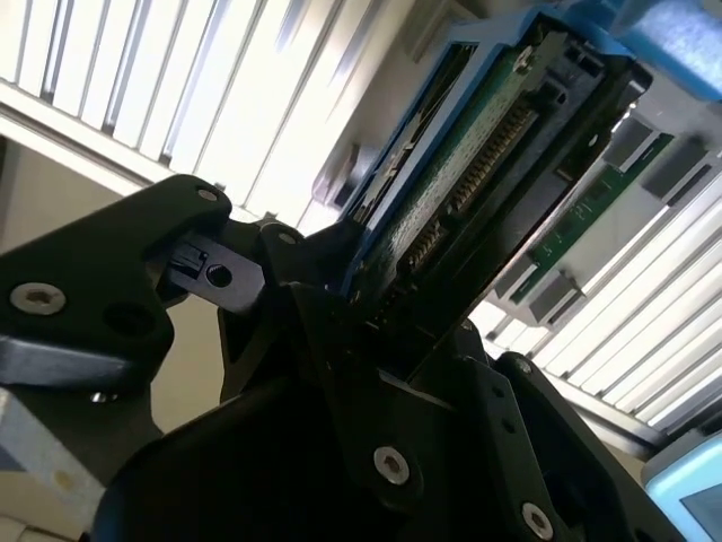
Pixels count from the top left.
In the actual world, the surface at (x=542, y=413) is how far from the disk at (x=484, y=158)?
about 61 mm
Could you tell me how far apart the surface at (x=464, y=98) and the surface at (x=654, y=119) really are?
about 217 mm
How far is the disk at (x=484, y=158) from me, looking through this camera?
about 97 mm
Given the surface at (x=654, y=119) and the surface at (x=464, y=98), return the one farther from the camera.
the surface at (x=654, y=119)
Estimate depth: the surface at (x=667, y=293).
about 331 mm
